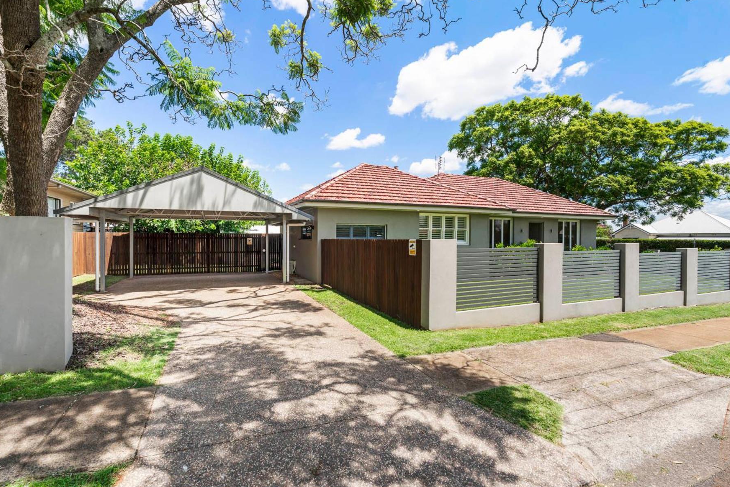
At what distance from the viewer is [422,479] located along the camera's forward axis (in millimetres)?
2599

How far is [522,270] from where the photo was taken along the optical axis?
7455mm

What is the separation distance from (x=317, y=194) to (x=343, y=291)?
347 cm

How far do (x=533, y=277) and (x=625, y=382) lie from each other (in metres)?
3.16

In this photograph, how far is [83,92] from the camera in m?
5.78

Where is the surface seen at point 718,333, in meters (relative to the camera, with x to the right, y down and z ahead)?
(6.96, 1.78, 7.08)

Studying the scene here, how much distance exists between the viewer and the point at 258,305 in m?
8.88

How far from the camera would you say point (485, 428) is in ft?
10.9

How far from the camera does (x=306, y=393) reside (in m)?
3.93

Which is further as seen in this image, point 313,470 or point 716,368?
point 716,368

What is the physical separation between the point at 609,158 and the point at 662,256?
65.0 ft

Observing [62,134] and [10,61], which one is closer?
[10,61]

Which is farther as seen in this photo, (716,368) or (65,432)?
(716,368)

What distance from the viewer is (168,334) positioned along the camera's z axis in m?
6.02

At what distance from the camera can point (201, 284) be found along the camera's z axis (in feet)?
40.0

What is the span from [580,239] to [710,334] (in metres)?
13.2

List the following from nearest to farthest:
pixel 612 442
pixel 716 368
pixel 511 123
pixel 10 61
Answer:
pixel 612 442 < pixel 10 61 < pixel 716 368 < pixel 511 123

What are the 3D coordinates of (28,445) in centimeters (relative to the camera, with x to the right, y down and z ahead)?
(-279, 168, 268)

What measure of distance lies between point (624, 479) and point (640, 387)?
2.23 m

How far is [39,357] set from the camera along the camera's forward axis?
4.03m

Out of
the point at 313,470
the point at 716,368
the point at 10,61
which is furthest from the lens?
the point at 716,368

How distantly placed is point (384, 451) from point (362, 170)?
12586 mm

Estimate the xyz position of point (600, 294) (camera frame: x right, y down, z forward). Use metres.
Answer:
(5.66, 1.23, 8.49)
